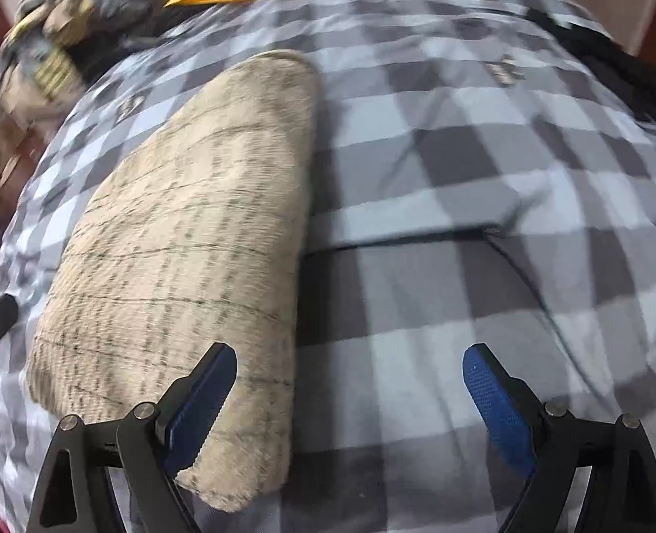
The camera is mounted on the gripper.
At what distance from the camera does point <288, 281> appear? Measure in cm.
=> roughly 18.4 centimetres
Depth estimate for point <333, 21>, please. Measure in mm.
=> roughly 415 millimetres
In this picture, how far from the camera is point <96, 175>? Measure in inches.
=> roughly 13.9 inches
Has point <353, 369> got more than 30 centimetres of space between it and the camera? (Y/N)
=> N
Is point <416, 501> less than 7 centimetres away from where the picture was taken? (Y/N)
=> N
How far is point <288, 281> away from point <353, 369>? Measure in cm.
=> roughly 7.4 centimetres
